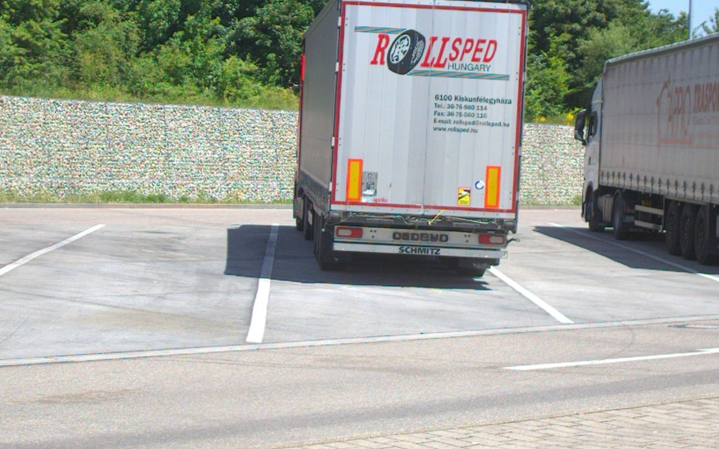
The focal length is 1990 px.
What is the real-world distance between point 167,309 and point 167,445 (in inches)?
433

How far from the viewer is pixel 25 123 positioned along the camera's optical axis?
49332 mm

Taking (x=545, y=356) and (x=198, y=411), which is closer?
(x=198, y=411)

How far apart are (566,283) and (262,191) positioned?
1058 inches

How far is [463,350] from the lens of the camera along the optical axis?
18.7 meters

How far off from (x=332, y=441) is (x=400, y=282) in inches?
626

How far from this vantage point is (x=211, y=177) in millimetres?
53555

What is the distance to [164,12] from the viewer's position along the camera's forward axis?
2219 inches

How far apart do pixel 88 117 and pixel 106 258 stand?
71.9 feet

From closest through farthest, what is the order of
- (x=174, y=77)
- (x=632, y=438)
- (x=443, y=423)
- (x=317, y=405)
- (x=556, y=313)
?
(x=632, y=438) < (x=443, y=423) < (x=317, y=405) < (x=556, y=313) < (x=174, y=77)

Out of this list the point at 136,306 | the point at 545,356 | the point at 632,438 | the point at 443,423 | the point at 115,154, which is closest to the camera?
the point at 632,438

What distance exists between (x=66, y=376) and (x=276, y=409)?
3.02 metres

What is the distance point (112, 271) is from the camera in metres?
27.1

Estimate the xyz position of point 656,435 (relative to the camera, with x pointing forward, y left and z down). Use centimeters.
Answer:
(1136, -168, 119)

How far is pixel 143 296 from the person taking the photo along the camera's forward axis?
925 inches

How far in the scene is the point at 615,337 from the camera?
20390mm

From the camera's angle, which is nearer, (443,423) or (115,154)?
(443,423)

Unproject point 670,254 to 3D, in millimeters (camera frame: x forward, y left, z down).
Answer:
(37165, -5766, 553)

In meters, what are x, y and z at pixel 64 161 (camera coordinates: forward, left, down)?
(50.09, 7.43, -1.58)

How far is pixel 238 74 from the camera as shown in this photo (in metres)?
58.1

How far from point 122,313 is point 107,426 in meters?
9.37

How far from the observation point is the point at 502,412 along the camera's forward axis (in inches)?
521
